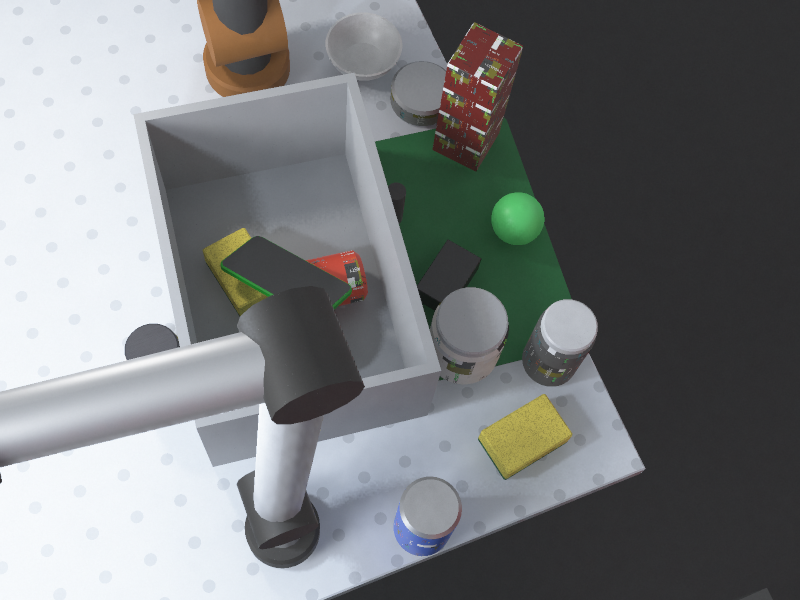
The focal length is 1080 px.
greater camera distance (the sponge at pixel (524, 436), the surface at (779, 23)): The surface at (779, 23).
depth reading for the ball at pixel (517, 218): 1.3 m.
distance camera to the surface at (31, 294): 1.3 m.
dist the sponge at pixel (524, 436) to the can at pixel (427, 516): 0.2 m.
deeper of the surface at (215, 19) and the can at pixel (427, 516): The surface at (215, 19).
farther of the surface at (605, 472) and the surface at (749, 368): The surface at (749, 368).
